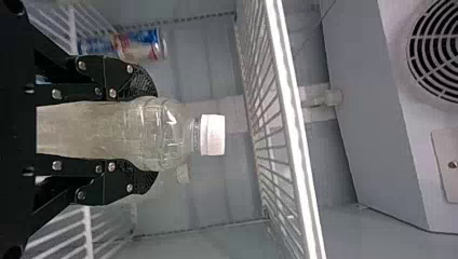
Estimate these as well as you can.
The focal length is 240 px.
Q: Please estimate the real-world length of the white cap at pixel (213,134), taking its longest visible dimension. Answer in centimetres.
A: 2.8 cm
Q: Distance of the white cap at pixel (213,134) from the lens? Answer in centimetres.
A: 15.9 cm
Q: Would the white cap at pixel (213,134) make it through a 3 cm-wide passage? (Y/N)
A: Y
